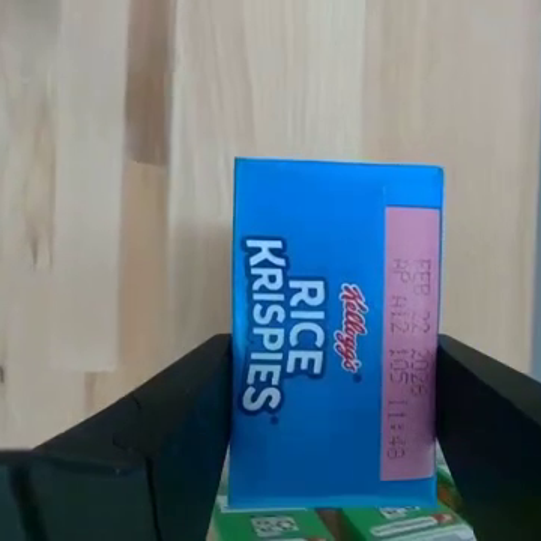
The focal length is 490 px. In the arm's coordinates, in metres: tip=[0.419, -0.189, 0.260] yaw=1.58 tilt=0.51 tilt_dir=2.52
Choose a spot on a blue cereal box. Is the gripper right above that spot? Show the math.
Blue cereal box: pixel (335, 220)
Going straight down, the gripper lands at: (334, 356)
Offset right in the image: about -0.005 m
Offset up in the image: about 0.029 m
Image right, in the arm's axes = (cos(yaw), sin(yaw)) = (cos(1.58), sin(1.58)) = (-0.009, 1.000)
Image up, in the arm's axes = (-sin(yaw), cos(yaw)) = (-1.000, -0.009)
Move = offset right * image right + offset up * image up = -0.005 * (-0.009, 1.000) + 0.029 * (-1.000, -0.009) = (-0.029, -0.005) m
New position = tip + move = (0.419, -0.189) + (-0.029, -0.005) = (0.390, -0.194) m
Distance to move = sqrt((-0.029)^2 + (-0.005)^2) = 0.029 m
Lined up (within 0.02 m)? 0.029 >= 0.02, so no
